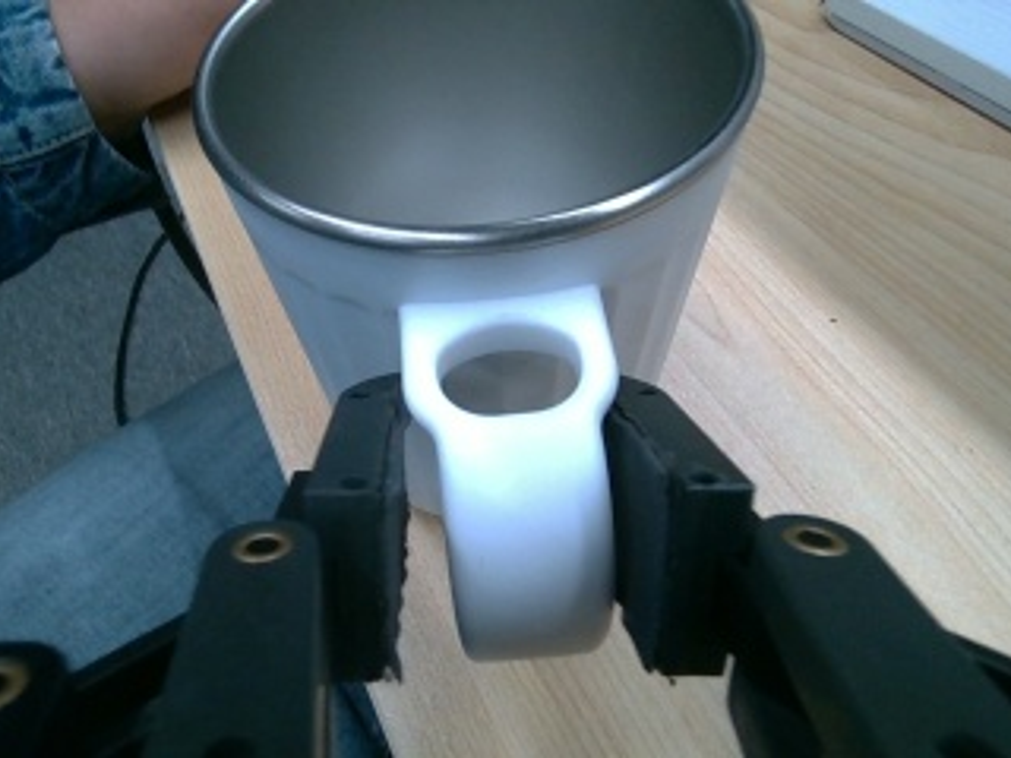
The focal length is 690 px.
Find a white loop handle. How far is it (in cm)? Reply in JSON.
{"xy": [526, 491], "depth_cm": 6.8}
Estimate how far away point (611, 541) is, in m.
0.073
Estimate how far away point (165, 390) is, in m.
0.983
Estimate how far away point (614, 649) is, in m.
0.149
